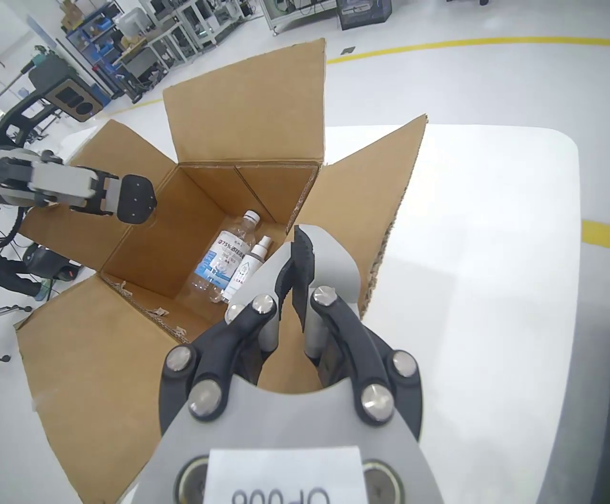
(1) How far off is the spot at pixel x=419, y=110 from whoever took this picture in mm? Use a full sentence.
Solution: The distance from the camera to the spot at pixel x=419, y=110 comes out to 1310 mm.
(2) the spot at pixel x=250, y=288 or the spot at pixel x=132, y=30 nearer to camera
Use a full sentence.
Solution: Between the spot at pixel x=132, y=30 and the spot at pixel x=250, y=288, the nearer to the camera turns out to be the spot at pixel x=250, y=288.
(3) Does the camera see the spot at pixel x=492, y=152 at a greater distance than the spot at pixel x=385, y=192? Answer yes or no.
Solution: yes
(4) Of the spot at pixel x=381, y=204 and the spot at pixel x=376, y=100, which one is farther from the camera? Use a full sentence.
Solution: Ranking the spot at pixel x=376, y=100 and the spot at pixel x=381, y=204 by depth, the farther comes out as the spot at pixel x=376, y=100.
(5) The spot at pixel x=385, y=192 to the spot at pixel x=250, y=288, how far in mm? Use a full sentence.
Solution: From the spot at pixel x=385, y=192 to the spot at pixel x=250, y=288 it is 112 mm.
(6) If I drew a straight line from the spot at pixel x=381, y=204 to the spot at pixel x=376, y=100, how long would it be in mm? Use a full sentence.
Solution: Going straight from the spot at pixel x=381, y=204 to the spot at pixel x=376, y=100 covers 1710 mm.
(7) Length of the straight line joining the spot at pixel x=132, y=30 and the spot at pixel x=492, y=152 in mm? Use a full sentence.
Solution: The Euclidean distance from the spot at pixel x=132, y=30 to the spot at pixel x=492, y=152 measures 5918 mm.
